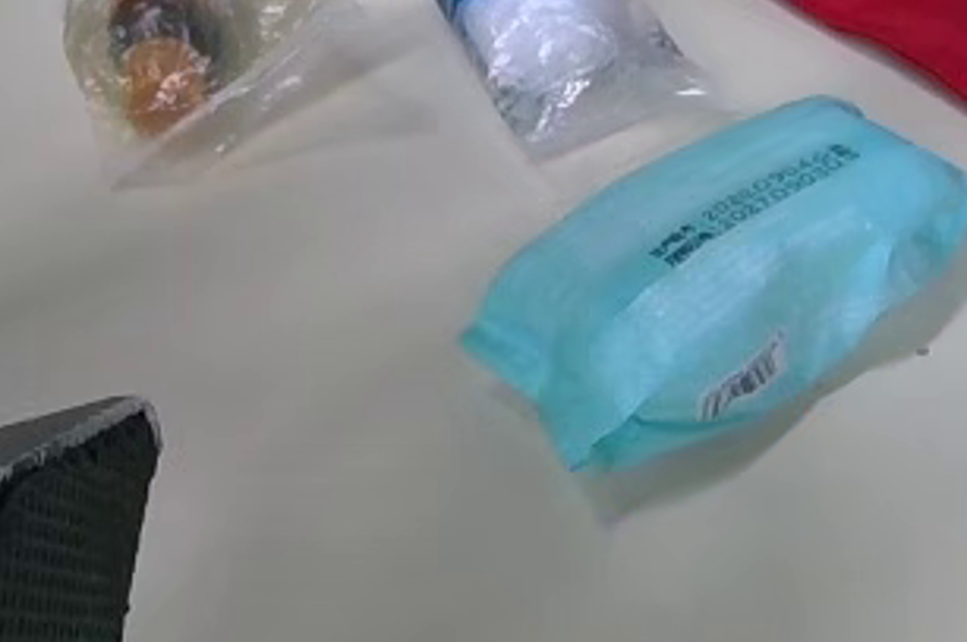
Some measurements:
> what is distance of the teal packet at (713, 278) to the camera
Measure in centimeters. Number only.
21.0
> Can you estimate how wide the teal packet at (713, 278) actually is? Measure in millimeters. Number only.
51
